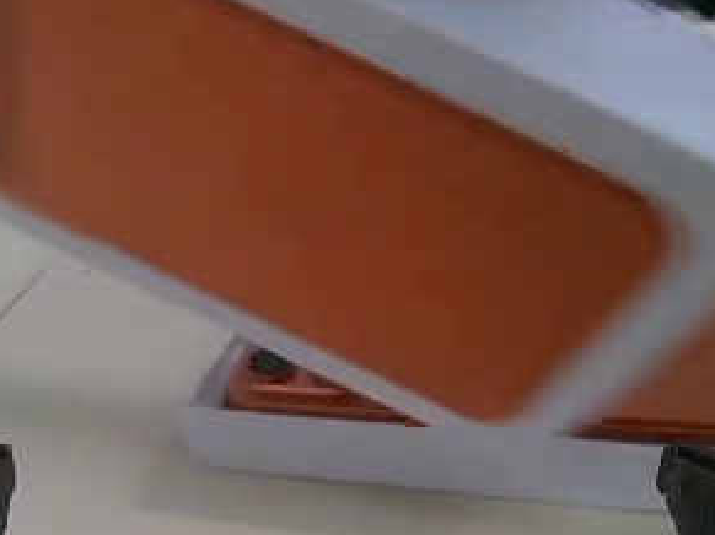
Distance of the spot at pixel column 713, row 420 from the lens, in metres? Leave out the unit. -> 0.233
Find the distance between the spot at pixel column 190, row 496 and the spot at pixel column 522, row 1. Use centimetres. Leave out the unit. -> 15.5
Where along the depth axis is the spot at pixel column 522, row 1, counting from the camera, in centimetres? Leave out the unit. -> 15.9
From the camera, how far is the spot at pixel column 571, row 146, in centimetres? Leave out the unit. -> 15.4
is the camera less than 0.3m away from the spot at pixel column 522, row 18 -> yes
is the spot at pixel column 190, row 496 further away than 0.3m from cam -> no
